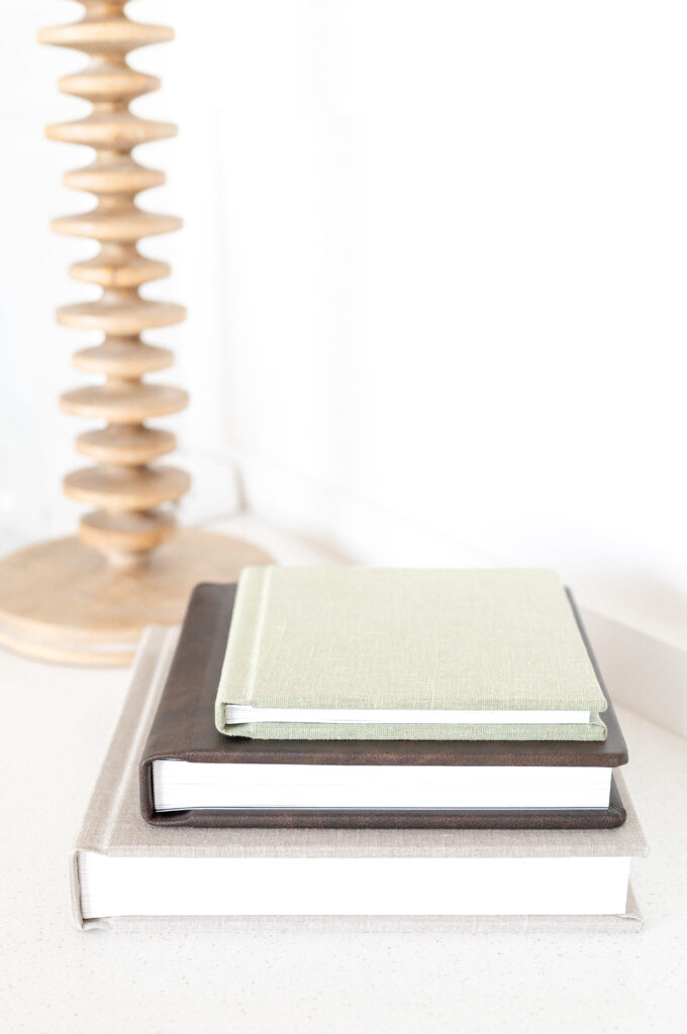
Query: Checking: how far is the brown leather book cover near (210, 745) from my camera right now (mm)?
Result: The distance between the lens and the brown leather book cover near (210, 745) is 878 mm.
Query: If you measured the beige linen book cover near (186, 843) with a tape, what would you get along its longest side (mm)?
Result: The estimate for the length of the beige linen book cover near (186, 843) is 293 mm.
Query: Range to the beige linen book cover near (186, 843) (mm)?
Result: The camera's distance to the beige linen book cover near (186, 843) comes out to 880 mm.
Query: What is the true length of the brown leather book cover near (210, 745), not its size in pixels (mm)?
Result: Based on the photo, the length of the brown leather book cover near (210, 745) is estimated at 250 mm.
